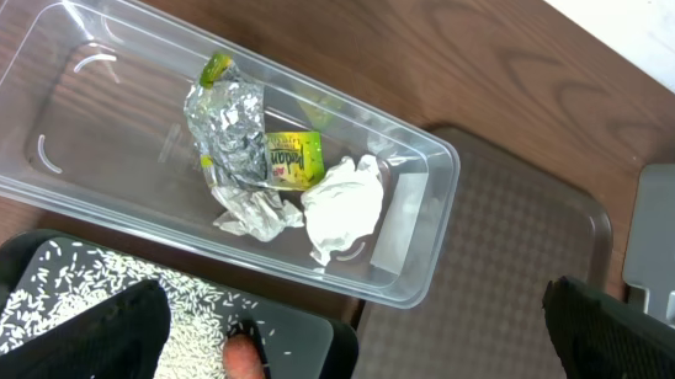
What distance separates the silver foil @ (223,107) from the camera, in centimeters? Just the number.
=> 27.4
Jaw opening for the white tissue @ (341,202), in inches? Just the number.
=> 3.4
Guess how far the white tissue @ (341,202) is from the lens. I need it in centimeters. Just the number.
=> 35.2
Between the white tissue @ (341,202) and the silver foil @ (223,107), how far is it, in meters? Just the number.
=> 0.133
